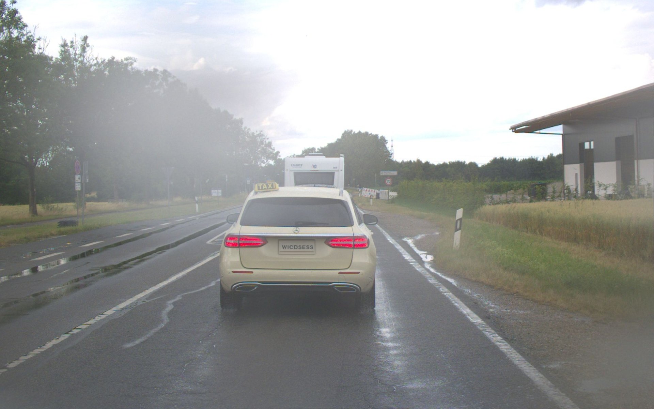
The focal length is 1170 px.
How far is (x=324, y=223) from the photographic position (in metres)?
12.8

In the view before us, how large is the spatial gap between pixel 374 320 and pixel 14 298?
607cm

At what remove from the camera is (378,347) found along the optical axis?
35.4ft

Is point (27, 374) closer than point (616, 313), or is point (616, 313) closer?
point (27, 374)

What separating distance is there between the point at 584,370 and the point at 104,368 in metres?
4.01

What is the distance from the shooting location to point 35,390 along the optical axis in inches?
335

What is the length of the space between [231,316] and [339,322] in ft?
4.52

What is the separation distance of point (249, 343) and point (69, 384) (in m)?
2.41

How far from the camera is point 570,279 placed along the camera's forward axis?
1649cm

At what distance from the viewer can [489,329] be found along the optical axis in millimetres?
12082

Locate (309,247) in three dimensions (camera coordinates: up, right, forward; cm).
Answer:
(-51, -17, 1282)

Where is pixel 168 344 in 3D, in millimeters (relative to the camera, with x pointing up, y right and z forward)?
(-1353, -1471, 11003)

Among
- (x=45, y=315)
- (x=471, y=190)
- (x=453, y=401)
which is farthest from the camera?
(x=471, y=190)

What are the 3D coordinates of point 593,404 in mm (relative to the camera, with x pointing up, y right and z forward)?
(-1480, 1960, 8524)

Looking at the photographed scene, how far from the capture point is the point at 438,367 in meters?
9.65

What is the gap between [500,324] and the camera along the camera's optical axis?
12.7 meters

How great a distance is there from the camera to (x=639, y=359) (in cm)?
1053

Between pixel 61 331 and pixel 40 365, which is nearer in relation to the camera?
pixel 40 365

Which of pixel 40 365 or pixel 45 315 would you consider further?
pixel 45 315

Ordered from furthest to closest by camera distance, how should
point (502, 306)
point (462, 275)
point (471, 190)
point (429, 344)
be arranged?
point (471, 190)
point (462, 275)
point (502, 306)
point (429, 344)

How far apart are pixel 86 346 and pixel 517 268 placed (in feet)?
31.1

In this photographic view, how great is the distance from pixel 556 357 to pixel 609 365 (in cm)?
58

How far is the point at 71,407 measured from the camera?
26.3 feet
